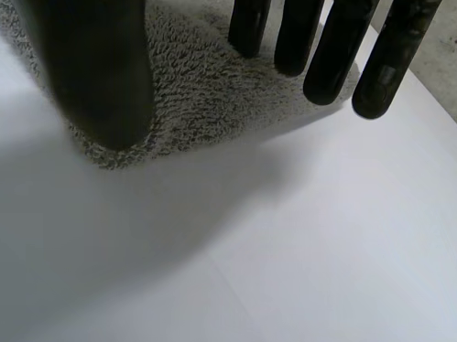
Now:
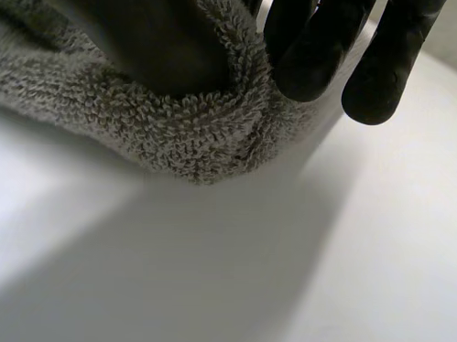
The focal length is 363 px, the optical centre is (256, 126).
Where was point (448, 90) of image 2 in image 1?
[455, 156]
